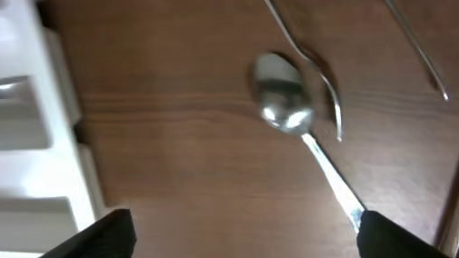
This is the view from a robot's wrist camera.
Along where the gripper points, the separation between its tips and the spoon seen at 280,94 is fifteen centimetres.
Taken left-right from the claw, the spoon seen at 280,94 is located three centimetres right.
